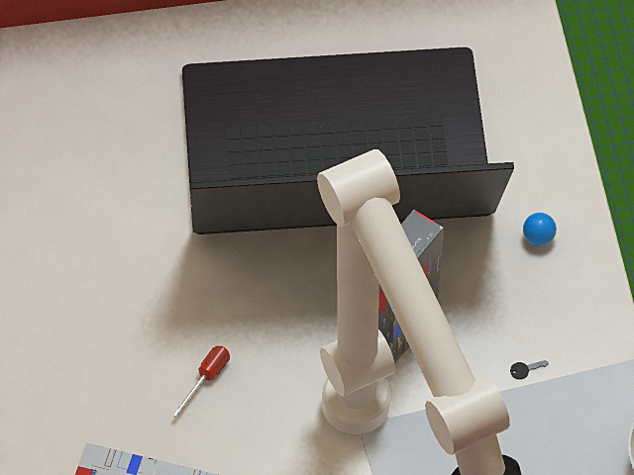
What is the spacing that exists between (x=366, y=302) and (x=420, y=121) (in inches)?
18.93

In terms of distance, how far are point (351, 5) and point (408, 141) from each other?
225 mm

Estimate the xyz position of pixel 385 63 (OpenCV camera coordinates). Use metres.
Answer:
(0.085, -0.214, 3.353)

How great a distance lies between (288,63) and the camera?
10.998 ft

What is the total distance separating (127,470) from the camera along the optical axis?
3064 mm

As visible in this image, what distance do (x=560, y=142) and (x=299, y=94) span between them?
323 millimetres

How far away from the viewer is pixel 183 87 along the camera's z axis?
333.3 cm

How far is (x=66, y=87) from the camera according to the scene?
3345 millimetres

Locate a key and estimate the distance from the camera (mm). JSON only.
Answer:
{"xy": [525, 369], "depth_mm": 3134}

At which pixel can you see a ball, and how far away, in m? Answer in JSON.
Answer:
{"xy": [539, 229], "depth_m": 3.197}

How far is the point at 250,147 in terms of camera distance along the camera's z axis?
328.4 centimetres

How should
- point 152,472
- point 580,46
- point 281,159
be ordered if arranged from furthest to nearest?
point 580,46
point 281,159
point 152,472

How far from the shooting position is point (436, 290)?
312.3 cm

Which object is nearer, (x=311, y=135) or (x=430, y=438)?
(x=430, y=438)

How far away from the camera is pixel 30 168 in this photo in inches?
129.18

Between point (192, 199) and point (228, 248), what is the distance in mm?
179

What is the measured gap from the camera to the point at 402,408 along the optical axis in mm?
3109

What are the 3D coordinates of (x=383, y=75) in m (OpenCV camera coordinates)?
(0.082, -0.199, 3.344)

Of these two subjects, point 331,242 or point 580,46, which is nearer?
point 331,242
